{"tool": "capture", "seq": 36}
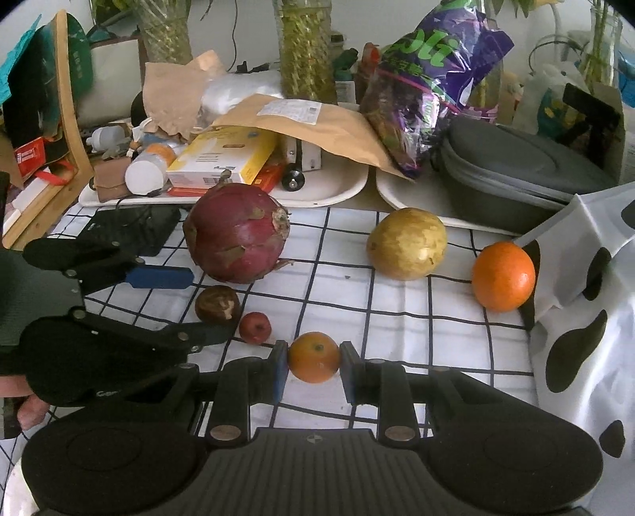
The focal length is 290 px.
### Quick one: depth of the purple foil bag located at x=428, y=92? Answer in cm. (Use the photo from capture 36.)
Approx. 23.1 cm

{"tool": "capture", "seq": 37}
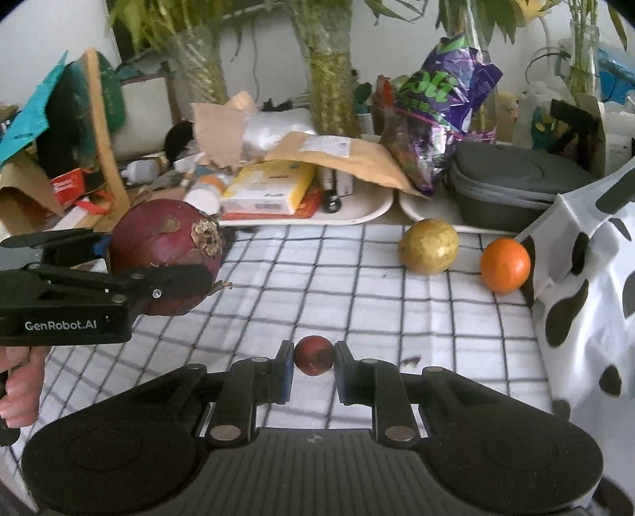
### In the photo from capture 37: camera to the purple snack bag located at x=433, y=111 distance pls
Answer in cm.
Approx. 29.3 cm

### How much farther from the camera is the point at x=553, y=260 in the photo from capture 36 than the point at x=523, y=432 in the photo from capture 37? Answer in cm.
13.1 cm

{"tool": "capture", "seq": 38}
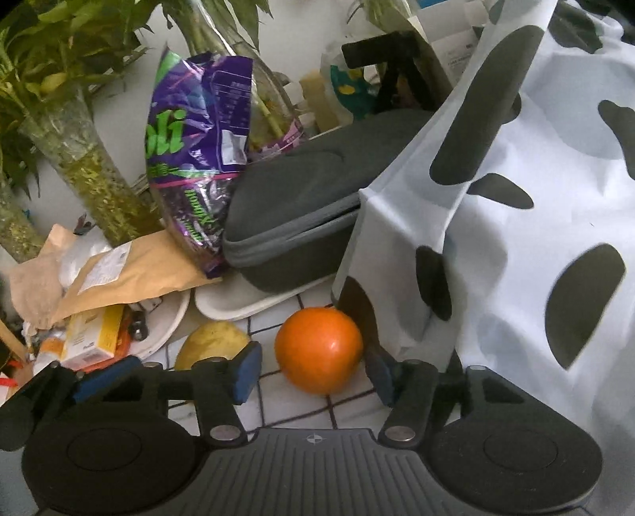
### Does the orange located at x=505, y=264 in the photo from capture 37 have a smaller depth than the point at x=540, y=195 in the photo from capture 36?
No

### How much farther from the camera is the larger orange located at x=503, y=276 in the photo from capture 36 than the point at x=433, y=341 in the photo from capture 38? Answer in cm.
4.5 cm

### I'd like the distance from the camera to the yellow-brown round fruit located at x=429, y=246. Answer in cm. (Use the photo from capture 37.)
Approx. 25.0 cm

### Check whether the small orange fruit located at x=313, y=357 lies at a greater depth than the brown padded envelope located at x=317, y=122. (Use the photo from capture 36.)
No

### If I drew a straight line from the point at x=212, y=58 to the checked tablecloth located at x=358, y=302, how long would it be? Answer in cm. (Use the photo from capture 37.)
Approx. 47.4 cm

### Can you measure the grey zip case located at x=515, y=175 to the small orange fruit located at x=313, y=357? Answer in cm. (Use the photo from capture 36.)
Approx. 20.8 cm

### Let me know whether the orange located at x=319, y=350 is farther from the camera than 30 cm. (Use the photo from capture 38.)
No

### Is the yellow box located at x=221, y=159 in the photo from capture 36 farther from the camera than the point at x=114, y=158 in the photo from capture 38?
No

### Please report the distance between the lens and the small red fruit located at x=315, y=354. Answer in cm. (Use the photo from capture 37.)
Approx. 12.5 cm

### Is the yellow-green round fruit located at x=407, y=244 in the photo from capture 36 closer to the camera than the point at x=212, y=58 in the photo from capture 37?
Yes

